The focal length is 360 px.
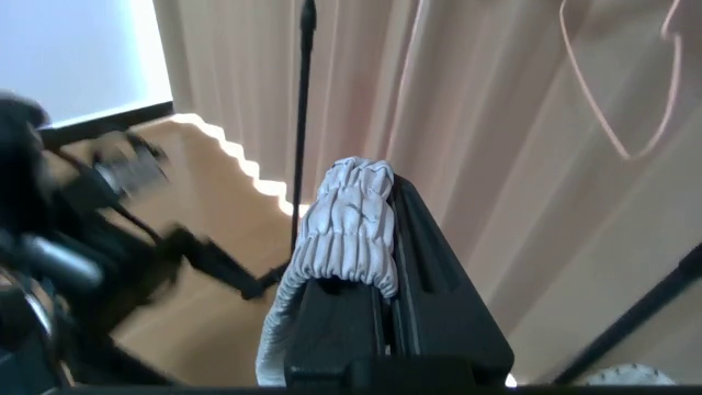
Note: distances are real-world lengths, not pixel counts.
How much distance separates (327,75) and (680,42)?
0.677 metres

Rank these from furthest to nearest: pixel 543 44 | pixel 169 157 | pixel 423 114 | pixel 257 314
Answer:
pixel 169 157 > pixel 257 314 > pixel 423 114 > pixel 543 44

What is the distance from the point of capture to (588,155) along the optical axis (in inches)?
24.35

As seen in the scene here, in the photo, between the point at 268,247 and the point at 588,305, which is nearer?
the point at 588,305

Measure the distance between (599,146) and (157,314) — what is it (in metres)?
1.143

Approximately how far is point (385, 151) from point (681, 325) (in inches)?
27.02

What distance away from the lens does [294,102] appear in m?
1.105

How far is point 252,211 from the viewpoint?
133.2 centimetres

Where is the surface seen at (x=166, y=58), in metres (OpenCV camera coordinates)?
(-0.713, -0.540, 1.390)

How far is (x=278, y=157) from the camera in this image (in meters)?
1.283

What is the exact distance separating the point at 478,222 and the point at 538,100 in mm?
308

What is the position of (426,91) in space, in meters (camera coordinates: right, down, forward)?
(0.158, -0.216, 0.734)

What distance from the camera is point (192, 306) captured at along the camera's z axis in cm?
104.3

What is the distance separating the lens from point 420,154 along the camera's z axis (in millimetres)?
830

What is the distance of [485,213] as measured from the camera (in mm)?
796

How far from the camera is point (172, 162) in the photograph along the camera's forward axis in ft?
4.882

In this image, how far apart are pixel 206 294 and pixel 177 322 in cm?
10.8

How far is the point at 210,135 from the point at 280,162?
0.400 m

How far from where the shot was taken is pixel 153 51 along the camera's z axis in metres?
1.618

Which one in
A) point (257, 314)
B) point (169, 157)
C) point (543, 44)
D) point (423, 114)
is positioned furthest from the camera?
point (169, 157)

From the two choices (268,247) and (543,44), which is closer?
(543,44)

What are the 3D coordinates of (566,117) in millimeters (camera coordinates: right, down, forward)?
(372, -135, 609)
